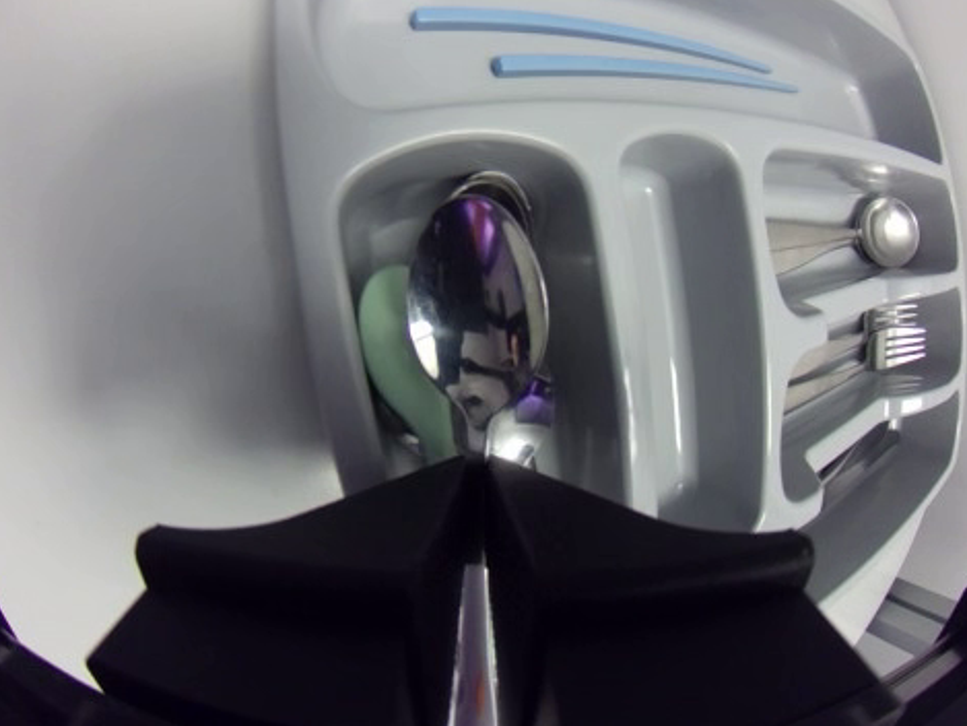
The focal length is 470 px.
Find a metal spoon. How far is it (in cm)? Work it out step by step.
Position in the image: (475, 295)
Opposite edges: (409, 322), (547, 322)
Span in the image = 547 - 409 = 138 px
Physical span ≈ 3.1 cm
Distance = focal length · physical span / span in the image = 470 · 3.1 / 138 = 10.6 cm
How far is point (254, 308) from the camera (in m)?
0.118
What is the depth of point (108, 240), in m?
0.102
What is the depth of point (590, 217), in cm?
10.5
